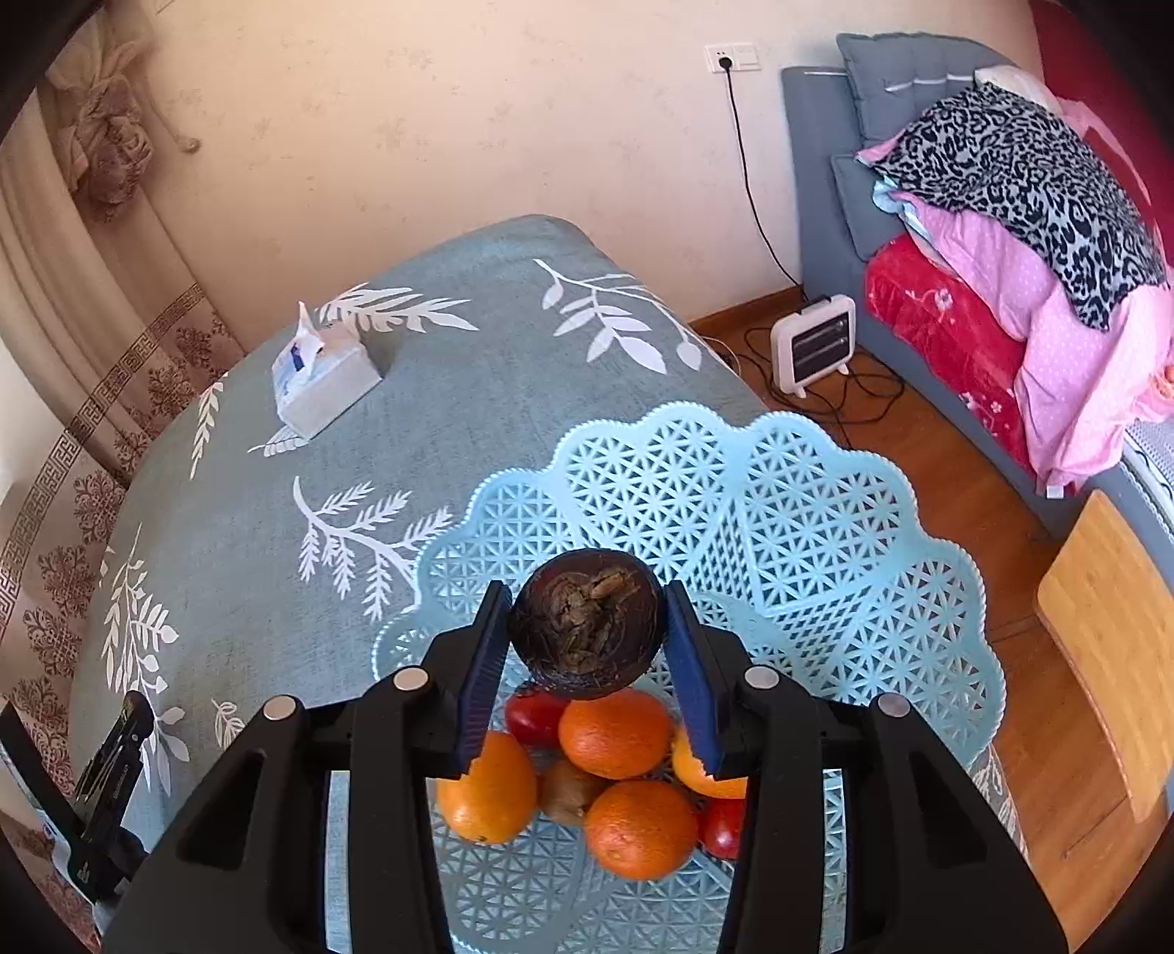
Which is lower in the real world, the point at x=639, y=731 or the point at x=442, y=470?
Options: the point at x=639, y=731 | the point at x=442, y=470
the point at x=442, y=470
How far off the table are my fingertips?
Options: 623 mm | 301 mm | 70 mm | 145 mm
70 mm
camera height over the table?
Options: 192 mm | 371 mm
192 mm
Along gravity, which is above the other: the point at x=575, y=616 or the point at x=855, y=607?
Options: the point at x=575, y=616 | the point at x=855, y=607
the point at x=575, y=616
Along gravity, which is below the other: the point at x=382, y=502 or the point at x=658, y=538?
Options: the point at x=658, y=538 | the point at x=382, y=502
the point at x=382, y=502
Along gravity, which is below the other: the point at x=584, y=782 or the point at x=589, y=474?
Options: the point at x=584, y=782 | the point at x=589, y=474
the point at x=584, y=782
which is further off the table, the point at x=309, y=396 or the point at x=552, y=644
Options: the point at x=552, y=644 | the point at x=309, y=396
the point at x=552, y=644
